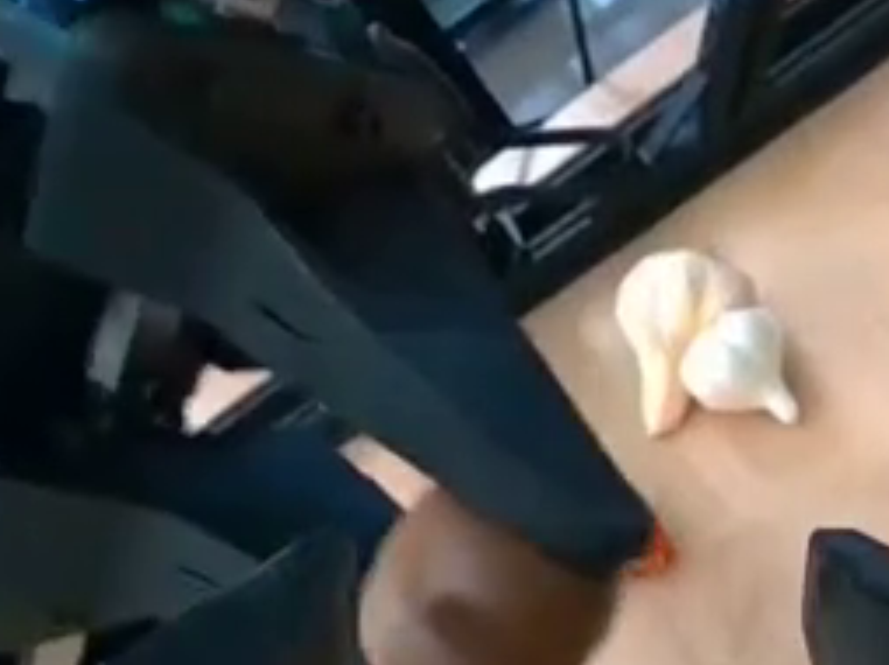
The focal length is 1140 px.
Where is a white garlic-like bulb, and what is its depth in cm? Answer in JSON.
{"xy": [733, 365], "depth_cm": 37.0}
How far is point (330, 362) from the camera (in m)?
0.130
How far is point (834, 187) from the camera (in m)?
0.445
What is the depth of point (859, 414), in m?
0.355
